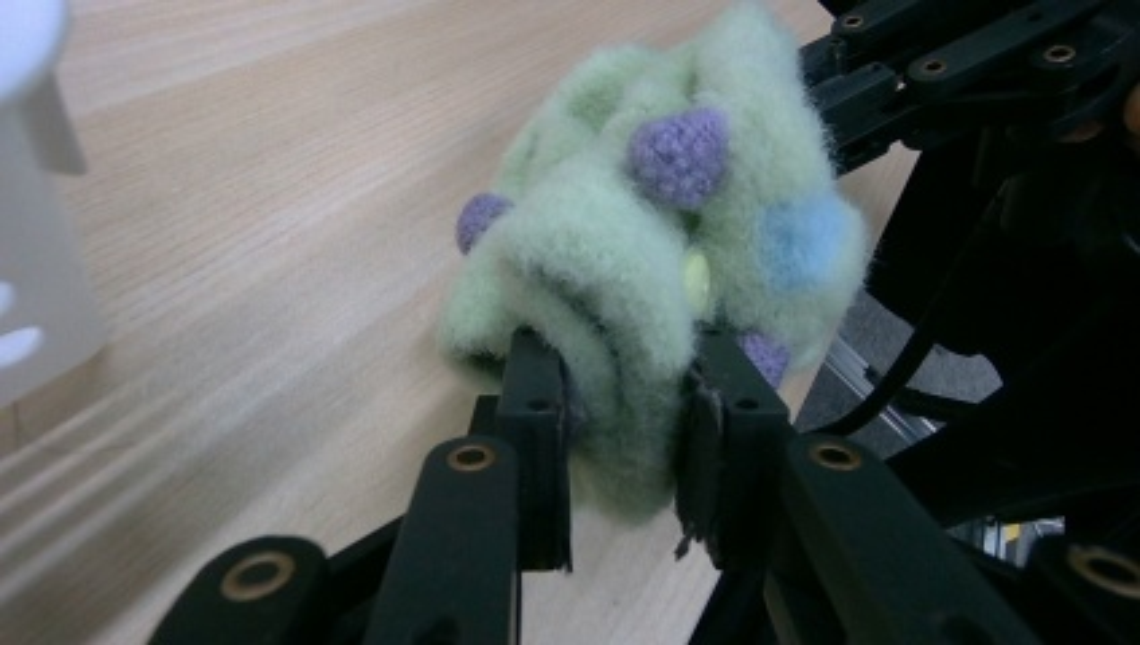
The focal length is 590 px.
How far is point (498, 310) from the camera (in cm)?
9.4
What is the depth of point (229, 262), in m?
0.14
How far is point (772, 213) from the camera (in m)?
0.09
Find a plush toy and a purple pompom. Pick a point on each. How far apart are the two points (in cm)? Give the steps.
Plush toy: pixel (662, 221), depth ≈ 9.2 cm
Purple pompom: pixel (678, 146), depth ≈ 8.8 cm
Offset across the image ≈ 1.1 cm
Depth offset = 9.2 − 8.8 = 0.4 cm
Total distance = √(offset across the image² + depth offset²) = √(1.1² + 0.4²) = 1.2 cm
